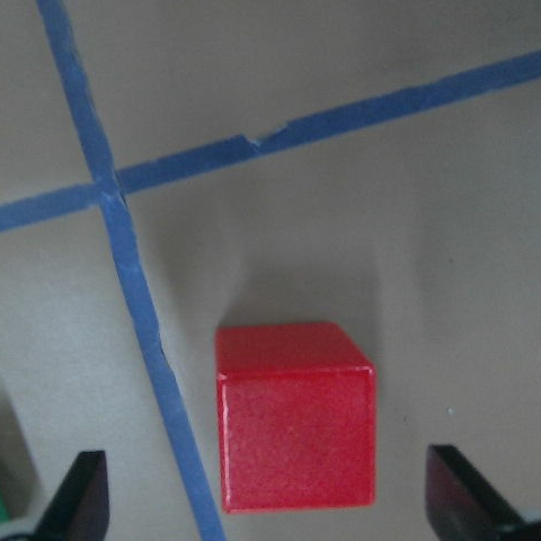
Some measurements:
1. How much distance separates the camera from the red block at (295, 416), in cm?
16.1 centimetres
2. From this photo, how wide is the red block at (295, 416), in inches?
1.9 inches
